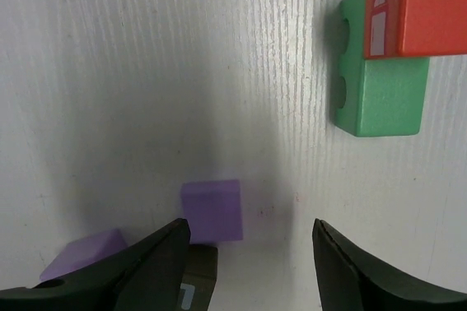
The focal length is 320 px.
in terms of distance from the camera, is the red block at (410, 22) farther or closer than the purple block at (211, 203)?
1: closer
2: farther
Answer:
1
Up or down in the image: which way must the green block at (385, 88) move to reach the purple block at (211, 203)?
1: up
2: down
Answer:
2
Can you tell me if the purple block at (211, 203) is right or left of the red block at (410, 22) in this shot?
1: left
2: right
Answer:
1
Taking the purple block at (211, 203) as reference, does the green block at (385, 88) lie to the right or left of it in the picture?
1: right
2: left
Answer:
1
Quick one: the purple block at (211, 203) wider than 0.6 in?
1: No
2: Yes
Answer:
2
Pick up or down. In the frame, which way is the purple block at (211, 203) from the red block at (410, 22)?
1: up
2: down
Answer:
2
